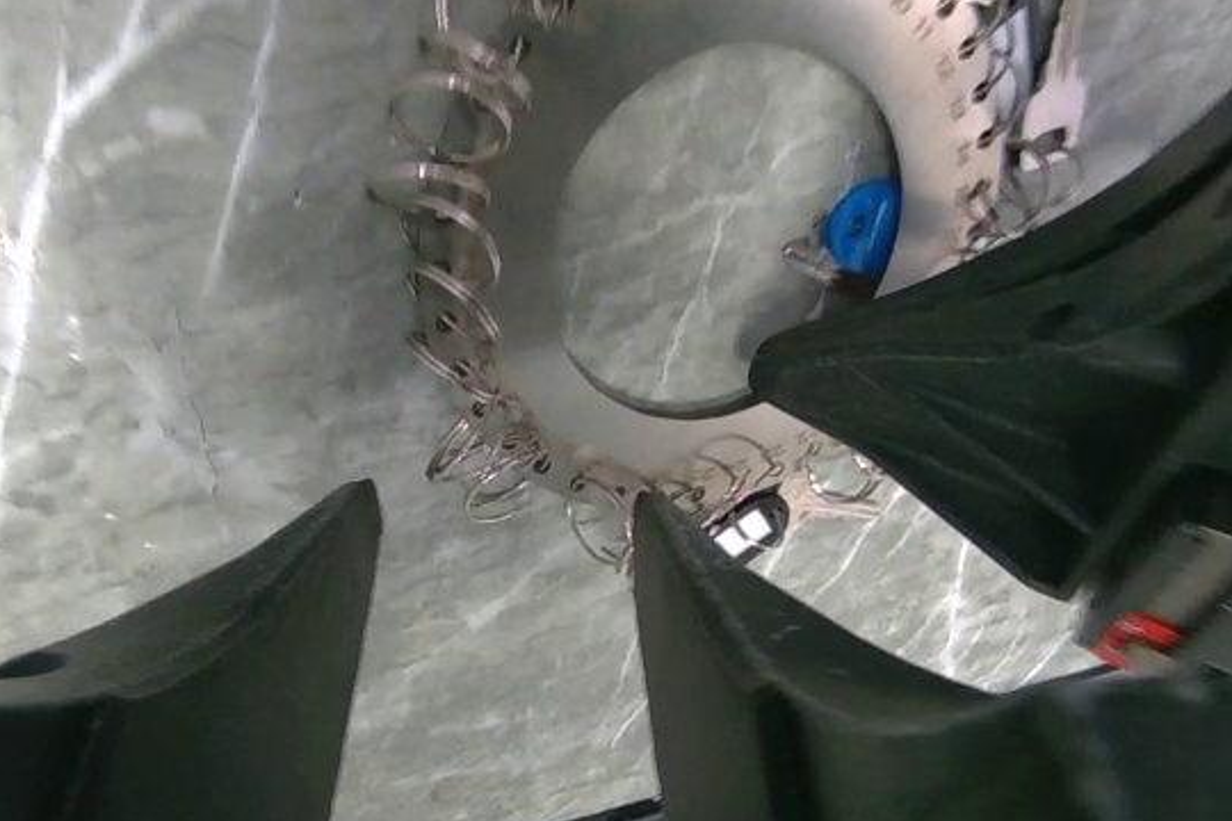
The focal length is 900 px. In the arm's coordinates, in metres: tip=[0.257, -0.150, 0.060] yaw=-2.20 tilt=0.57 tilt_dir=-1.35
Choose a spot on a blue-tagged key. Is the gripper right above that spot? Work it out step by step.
Blue-tagged key: at (863, 226)
Spot straight below the gripper: (419, 381)
Gap right in the image ≈ 0.108 m
Gap up in the image ≈ 0.024 m
Image right, in the arm's axes = (cos(yaw), sin(yaw)) = (cos(-2.20), sin(-2.20)) = (-0.589, -0.808)
Image up, in the arm's axes = (-sin(yaw), cos(yaw)) = (0.808, -0.589)
Move = gap right · image right + gap up · image up = 0.108 · (-0.589, -0.808) + 0.024 · (0.808, -0.589) = (-0.044, -0.101) m
Target = tip + move = (0.257, -0.150) + (-0.044, -0.101) = (0.213, -0.251) m
Length of the move = √((-0.044)² + (-0.101)²) = 0.110 m
Lined up (within 0.02 m)? 0.110 ≥ 0.02, so no
